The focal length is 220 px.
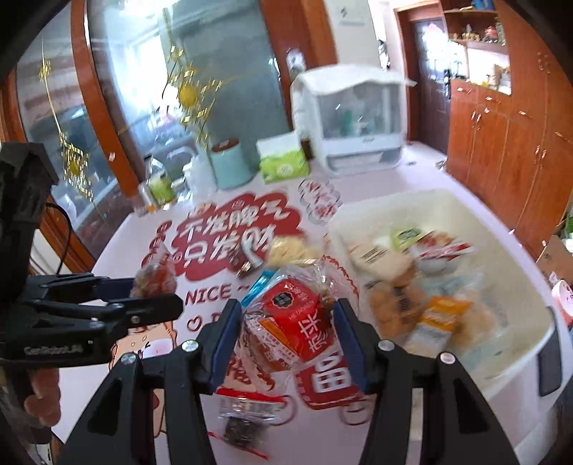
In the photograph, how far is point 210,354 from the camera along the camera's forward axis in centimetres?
7.5

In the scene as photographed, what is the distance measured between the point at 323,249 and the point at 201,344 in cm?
32.3

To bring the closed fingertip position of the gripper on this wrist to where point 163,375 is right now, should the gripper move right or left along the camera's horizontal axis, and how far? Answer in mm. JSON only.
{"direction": "left", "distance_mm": 49}

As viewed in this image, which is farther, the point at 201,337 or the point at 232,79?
the point at 232,79

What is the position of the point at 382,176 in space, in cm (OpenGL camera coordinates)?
(26.0, 19.2, -53.8)

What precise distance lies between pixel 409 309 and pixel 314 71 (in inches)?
20.84

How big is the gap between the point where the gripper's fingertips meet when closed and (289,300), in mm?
14

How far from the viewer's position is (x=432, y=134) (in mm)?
2215

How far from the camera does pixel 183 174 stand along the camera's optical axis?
66.5cm

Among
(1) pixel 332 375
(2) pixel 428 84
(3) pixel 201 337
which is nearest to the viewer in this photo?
(3) pixel 201 337

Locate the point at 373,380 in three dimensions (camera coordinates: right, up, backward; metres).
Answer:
(0.031, -0.048, -0.064)

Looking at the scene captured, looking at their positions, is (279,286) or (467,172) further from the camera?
(467,172)

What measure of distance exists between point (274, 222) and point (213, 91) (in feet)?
1.576

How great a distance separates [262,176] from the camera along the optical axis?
0.663m

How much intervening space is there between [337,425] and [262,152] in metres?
0.653

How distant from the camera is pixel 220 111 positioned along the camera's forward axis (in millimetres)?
581

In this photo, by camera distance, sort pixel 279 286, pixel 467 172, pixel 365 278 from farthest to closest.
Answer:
pixel 467 172 > pixel 365 278 > pixel 279 286

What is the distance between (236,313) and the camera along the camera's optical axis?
109 millimetres

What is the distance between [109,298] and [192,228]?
1.392ft

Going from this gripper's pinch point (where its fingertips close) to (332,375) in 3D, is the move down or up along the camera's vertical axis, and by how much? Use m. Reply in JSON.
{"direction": "down", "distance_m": 0.122}

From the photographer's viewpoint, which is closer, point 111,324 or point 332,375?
point 111,324

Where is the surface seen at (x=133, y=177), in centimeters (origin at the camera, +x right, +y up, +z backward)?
(-57.6, 25.7, -64.1)

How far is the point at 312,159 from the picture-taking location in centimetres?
68.5

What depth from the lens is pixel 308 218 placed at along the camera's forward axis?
1.515 ft

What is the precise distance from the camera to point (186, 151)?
0.633 meters

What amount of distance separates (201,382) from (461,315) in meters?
0.246

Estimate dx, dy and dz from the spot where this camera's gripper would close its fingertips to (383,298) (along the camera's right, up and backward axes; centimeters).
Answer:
(11.7, -2.7, -11.7)
